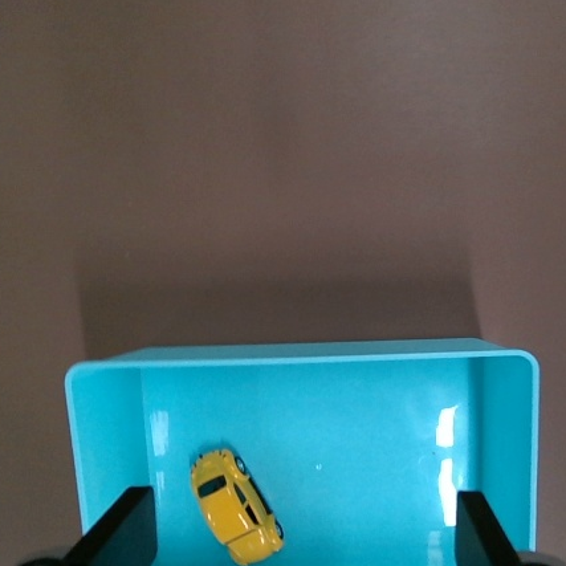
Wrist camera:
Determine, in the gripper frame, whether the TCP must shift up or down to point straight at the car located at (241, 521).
down
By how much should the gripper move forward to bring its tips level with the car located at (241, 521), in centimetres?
25.0 centimetres
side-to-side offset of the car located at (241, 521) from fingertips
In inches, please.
left: 2.8 inches
